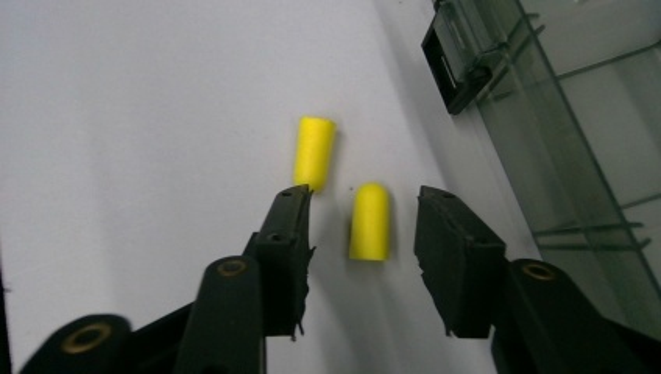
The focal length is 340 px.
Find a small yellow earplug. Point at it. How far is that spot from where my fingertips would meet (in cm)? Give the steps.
Where the fingertips would meet: pixel (356, 206), depth ≈ 11.2 cm
Small yellow earplug: pixel (370, 222), depth ≈ 10.2 cm
Forward = object depth - fingertip depth = 10.2 - 11.2 = -1.0 cm
Right of the fingertips ≈ 0.3 cm
Down from the fingertips ≈ 0.4 cm
Straight-line distance = √(forward² + right² + down²) = √((-1.0)² + 0.3² + 0.4²) = 1.1 cm
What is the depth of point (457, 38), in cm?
9.1
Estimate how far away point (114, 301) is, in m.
0.118
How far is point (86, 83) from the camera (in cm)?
13.6
